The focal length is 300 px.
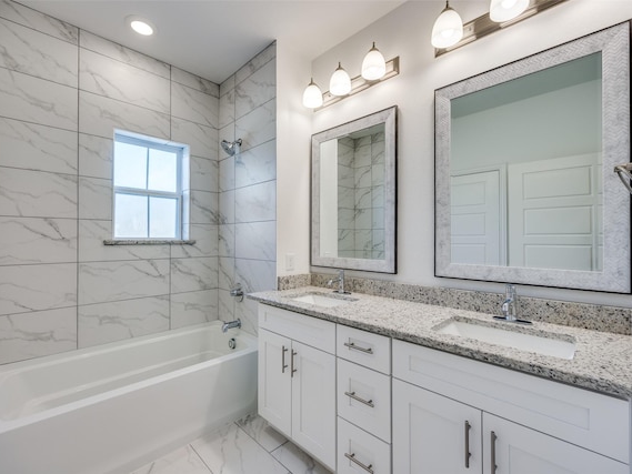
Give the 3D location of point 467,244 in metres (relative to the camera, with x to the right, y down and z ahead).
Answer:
(0.77, 0.04, 1.53)

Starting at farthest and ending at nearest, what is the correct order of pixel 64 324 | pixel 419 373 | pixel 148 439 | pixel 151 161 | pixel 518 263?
pixel 151 161, pixel 64 324, pixel 148 439, pixel 518 263, pixel 419 373

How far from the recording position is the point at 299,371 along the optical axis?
162cm

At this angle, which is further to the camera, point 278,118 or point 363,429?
point 278,118

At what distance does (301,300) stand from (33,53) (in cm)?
235

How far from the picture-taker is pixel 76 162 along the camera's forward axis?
2073 millimetres

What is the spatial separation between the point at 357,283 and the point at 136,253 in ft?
5.66

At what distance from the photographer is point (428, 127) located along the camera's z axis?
1695 mm

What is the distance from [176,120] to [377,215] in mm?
1905

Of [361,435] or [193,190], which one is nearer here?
[361,435]

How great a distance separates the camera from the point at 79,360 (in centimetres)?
205

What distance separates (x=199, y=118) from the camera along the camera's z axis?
2.69m

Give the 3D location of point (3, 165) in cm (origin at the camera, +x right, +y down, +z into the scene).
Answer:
(-189, -43, 182)

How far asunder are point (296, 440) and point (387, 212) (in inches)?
54.9

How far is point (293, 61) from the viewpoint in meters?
2.28

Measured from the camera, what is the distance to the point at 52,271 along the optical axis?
1.98m

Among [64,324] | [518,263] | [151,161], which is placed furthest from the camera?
[151,161]

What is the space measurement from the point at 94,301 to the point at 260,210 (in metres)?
1.35

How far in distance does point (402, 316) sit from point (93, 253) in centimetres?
215

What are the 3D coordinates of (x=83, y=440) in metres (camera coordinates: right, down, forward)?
(-1.14, 1.00, 1.48)

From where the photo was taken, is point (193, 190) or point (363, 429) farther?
point (193, 190)

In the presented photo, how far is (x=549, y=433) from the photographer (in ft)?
2.78

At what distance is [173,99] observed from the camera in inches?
100.0
